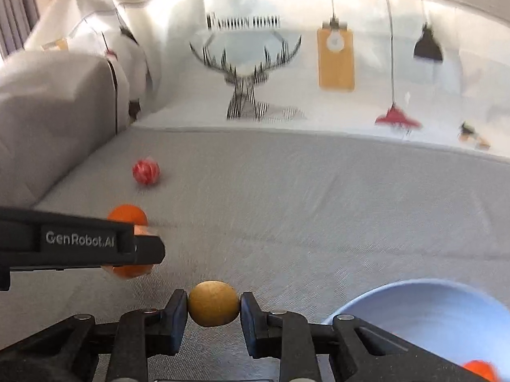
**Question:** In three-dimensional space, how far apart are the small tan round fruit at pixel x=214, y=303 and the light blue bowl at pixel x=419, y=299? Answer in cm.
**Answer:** 14.6 cm

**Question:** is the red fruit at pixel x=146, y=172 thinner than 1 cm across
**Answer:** No

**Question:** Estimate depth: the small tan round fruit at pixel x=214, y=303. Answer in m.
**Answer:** 0.128 m

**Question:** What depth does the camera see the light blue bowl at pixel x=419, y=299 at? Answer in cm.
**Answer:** 16.8 cm

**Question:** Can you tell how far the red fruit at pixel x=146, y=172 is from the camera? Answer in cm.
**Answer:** 32.9 cm

